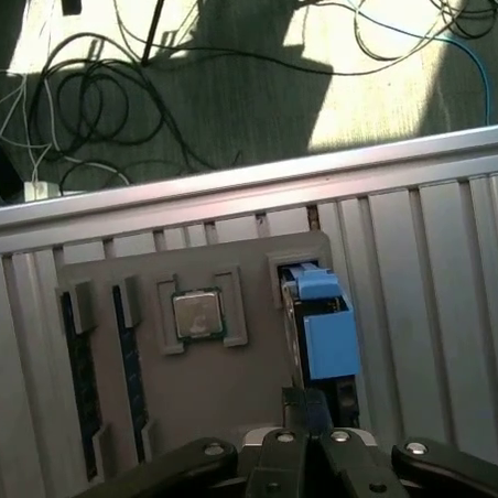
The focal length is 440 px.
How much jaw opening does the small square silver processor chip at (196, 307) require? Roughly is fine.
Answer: Close to 3 centimetres.
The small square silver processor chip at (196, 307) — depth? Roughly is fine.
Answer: 32 centimetres, roughly.
